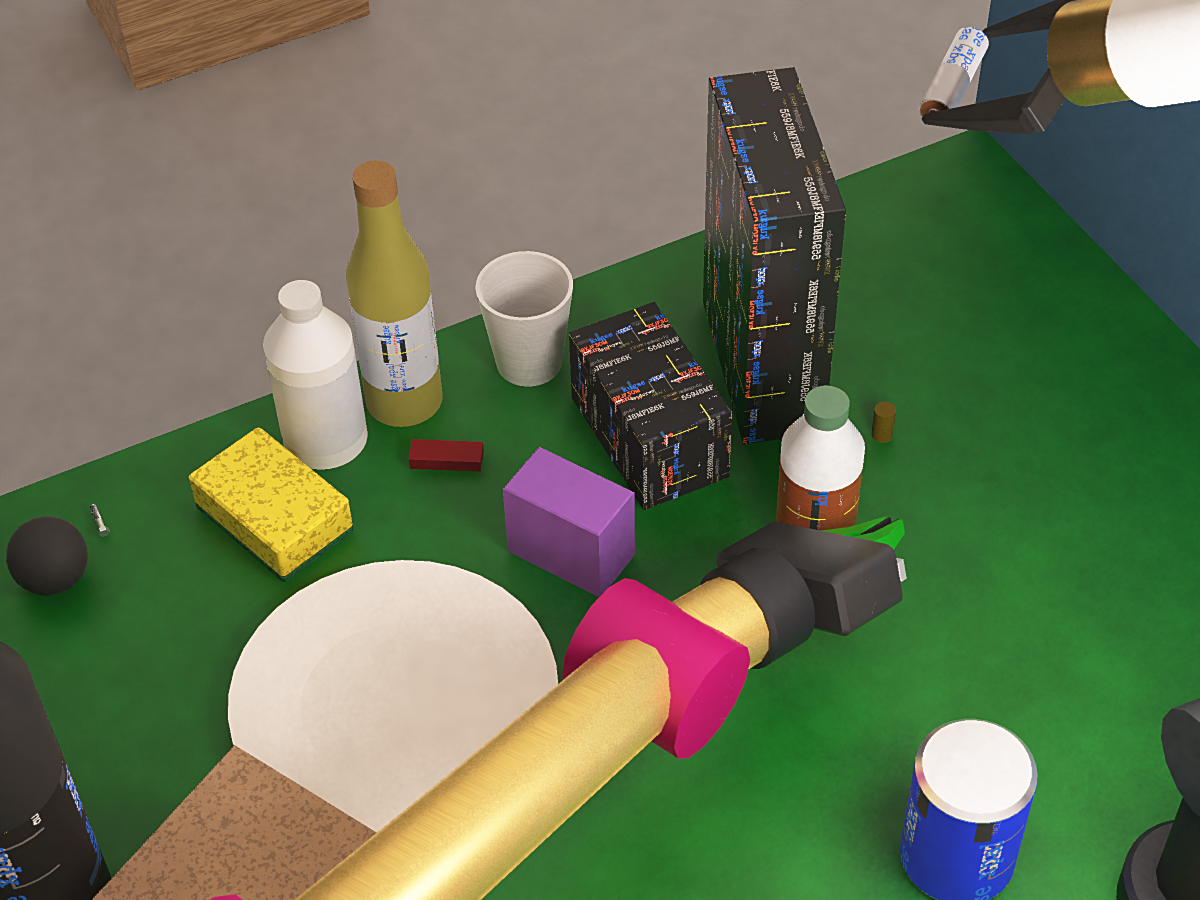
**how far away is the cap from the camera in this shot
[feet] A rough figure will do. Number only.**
5

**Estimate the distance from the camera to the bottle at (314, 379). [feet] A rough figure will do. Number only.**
5

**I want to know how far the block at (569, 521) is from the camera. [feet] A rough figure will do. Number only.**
5

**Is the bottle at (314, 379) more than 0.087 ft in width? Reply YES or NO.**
YES

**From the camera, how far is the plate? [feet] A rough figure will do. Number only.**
5

